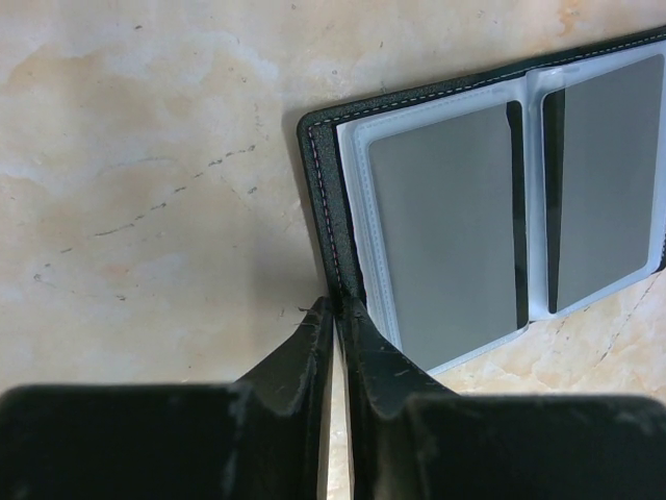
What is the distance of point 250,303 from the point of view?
14.3 centimetres

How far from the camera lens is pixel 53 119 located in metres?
0.108

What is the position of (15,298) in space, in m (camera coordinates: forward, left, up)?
(0.119, 0.084, -0.013)

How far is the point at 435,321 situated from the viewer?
6.18 inches

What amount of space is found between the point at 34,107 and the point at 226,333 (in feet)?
0.262

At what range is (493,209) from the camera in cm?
15.1

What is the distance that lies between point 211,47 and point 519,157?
0.102 meters

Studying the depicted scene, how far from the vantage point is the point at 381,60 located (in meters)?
0.131

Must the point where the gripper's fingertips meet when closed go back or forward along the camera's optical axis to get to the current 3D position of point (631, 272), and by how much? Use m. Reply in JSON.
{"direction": "forward", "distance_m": 0.038}

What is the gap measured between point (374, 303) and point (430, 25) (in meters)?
0.087

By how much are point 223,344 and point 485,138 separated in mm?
106

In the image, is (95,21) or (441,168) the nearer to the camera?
(95,21)

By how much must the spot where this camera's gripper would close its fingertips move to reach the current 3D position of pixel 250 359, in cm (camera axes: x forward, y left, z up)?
(0.0, 2.9, -1.7)

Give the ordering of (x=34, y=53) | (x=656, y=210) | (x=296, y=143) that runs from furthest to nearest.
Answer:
(x=656, y=210) → (x=296, y=143) → (x=34, y=53)

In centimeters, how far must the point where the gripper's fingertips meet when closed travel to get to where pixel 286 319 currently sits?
1.7

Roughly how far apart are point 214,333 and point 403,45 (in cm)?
10.5

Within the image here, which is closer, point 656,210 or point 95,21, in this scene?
point 95,21

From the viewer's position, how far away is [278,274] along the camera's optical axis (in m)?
0.143

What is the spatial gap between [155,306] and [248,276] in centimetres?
2.8

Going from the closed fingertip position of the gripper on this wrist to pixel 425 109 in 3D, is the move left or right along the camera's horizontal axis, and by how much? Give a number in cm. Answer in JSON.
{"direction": "right", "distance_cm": 2.6}

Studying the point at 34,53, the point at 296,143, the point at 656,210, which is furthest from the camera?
the point at 656,210

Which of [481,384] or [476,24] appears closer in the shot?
[476,24]

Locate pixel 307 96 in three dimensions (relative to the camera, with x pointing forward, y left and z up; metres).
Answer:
(0.127, 0.007, 0.043)

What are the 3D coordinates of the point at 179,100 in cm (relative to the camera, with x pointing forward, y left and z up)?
(11.6, 4.0, 3.9)

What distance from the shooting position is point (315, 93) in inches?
5.03

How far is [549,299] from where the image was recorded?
0.174 metres

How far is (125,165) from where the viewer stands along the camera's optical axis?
0.385ft
